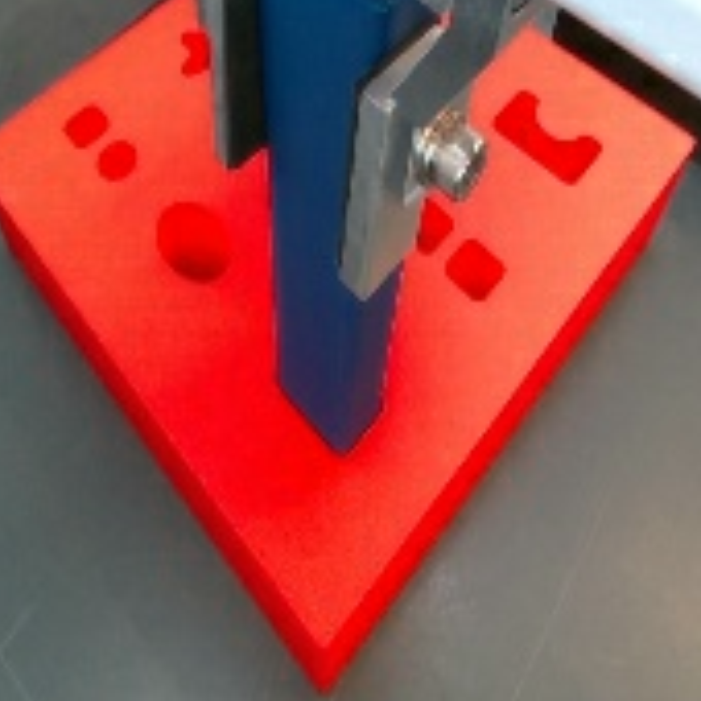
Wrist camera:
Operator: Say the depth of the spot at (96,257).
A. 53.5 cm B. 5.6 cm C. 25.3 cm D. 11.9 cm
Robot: C
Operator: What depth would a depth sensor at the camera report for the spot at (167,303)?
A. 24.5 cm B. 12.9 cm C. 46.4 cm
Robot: A
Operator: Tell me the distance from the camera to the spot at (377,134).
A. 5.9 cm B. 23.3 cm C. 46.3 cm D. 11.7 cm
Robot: D
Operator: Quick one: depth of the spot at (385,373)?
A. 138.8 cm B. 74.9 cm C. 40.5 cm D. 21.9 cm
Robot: D
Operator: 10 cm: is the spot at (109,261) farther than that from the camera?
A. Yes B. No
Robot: A
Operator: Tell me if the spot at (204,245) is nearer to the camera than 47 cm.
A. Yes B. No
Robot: A
